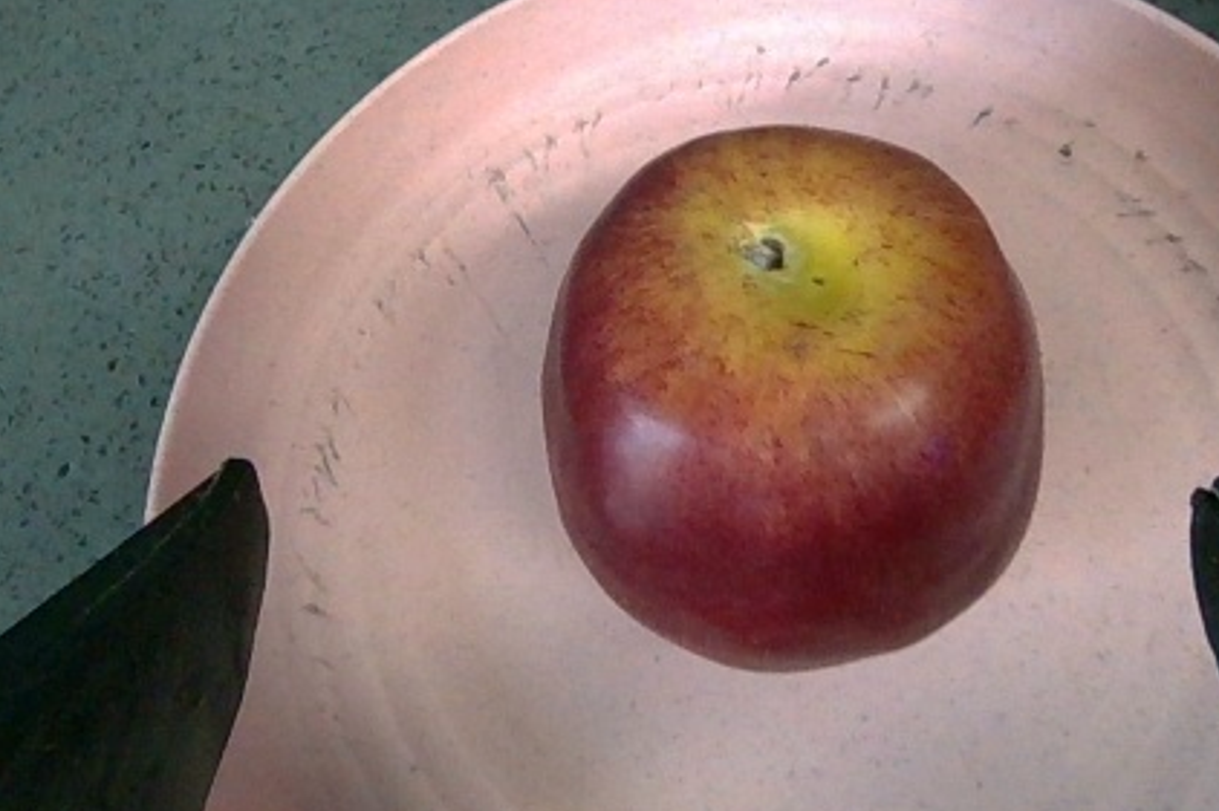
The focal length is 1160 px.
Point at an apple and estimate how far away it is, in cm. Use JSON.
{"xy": [792, 388], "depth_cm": 14.4}
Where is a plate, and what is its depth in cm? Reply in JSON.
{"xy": [472, 754], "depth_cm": 19.9}
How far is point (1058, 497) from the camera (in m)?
0.204
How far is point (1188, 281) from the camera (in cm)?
21.7
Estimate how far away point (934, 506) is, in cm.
14.5
